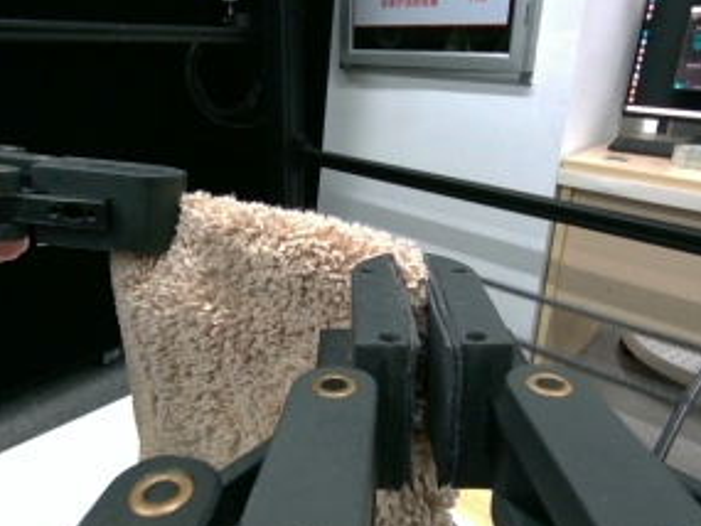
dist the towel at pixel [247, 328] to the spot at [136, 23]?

4.6 feet

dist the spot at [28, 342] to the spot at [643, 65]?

6.2 feet

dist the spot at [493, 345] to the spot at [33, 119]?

4.5 feet

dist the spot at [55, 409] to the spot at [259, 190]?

2.9 feet

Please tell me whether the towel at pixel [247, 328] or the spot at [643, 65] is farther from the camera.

the spot at [643, 65]

